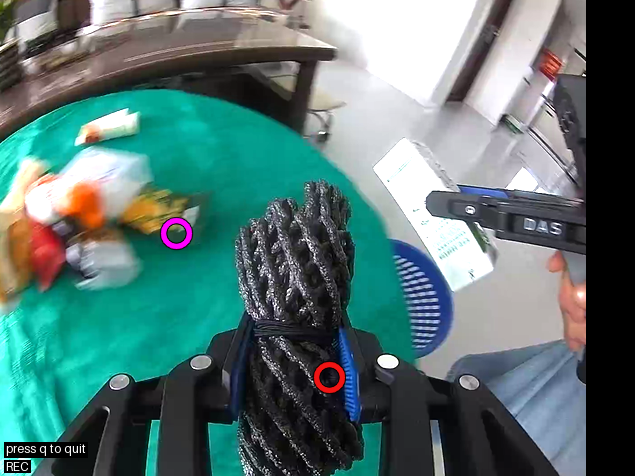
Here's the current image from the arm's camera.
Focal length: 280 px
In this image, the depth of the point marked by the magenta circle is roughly 212 mm.
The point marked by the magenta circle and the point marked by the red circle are 175 mm apart.
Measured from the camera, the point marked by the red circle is 85 mm away.
